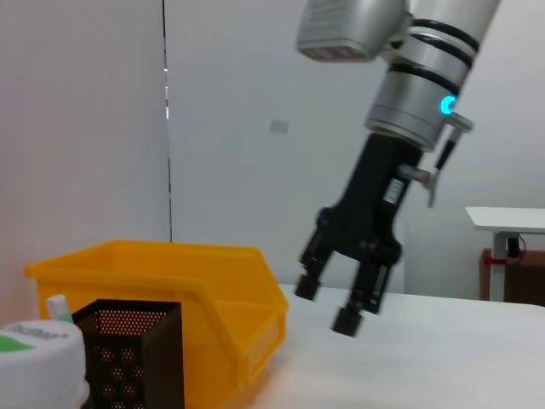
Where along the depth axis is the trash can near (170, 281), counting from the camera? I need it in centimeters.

around 43.2 centimeters

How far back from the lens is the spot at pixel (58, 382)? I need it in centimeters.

around 13.2 centimeters

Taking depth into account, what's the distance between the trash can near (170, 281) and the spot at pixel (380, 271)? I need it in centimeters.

around 17.1 centimeters

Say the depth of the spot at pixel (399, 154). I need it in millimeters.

around 391 millimeters

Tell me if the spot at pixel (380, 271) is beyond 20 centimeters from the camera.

yes

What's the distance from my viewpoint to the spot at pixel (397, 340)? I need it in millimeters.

around 613 millimeters

